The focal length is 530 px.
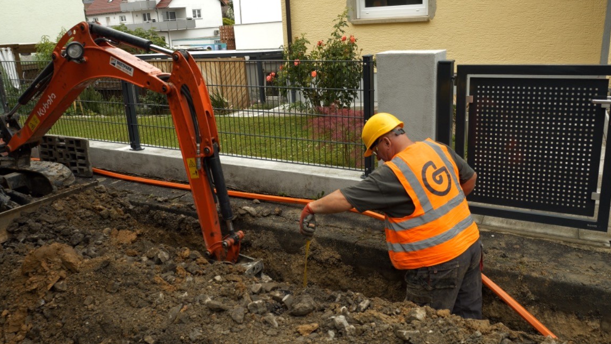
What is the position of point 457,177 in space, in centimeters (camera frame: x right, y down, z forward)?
(120, 4, 418)

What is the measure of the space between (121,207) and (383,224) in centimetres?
338

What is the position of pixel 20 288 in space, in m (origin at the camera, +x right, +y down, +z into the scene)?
(-2.50, 1.03, 4.68)

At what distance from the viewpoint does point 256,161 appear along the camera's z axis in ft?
23.4

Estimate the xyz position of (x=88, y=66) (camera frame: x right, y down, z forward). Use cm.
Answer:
(-230, -112, 564)

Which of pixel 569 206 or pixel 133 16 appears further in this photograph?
pixel 133 16

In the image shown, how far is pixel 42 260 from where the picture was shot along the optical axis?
190 inches

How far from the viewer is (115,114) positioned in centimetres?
834

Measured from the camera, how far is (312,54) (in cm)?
812

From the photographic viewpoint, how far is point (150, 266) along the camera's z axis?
5.11m

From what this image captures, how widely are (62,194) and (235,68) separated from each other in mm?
2695

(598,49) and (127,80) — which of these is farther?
(598,49)

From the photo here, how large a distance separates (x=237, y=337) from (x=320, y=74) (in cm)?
370

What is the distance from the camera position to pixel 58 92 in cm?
593

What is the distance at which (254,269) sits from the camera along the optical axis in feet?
17.3

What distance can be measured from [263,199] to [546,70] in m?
3.53

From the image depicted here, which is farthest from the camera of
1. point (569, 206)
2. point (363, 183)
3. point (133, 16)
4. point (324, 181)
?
point (133, 16)

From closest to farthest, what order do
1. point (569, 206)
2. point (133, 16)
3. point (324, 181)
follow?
point (569, 206)
point (324, 181)
point (133, 16)

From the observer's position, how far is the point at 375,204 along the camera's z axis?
13.0ft

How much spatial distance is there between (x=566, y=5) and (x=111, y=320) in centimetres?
832

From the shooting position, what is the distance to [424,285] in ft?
13.7

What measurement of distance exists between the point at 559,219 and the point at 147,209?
4.81m

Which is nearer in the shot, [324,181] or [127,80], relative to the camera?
[127,80]
